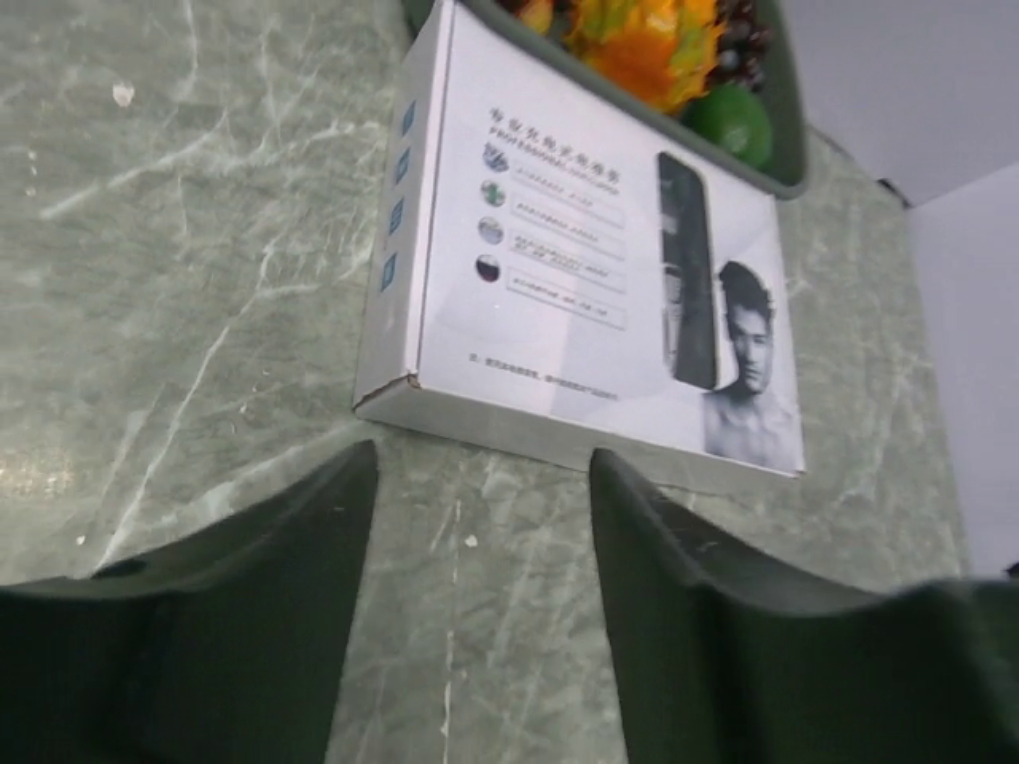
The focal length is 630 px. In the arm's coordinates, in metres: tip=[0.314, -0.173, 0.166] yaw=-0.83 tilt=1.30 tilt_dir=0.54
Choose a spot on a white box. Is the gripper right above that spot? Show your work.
White box: at (532, 333)
Spot straight below the gripper: (287, 525)
Gap right in the image: about 0.080 m
Gap up in the image: about 0.087 m
Image right, in the arm's axes = (cos(yaw), sin(yaw)) = (cos(-0.83), sin(-0.83)) = (0.675, -0.738)
Image up, in the arm's axes = (-sin(yaw), cos(yaw)) = (0.738, 0.675)
Move = gap right * image right + gap up * image up = 0.080 * (0.675, -0.738) + 0.087 * (0.738, 0.675) = (0.118, 0.000) m
Target = tip + move = (0.314, -0.173) + (0.118, 0.000) = (0.432, -0.173) m
Distance to move = sqrt(0.118^2 + 0.000^2) = 0.118 m
Lined up (within 0.02 m)? 0.118 >= 0.02, so no
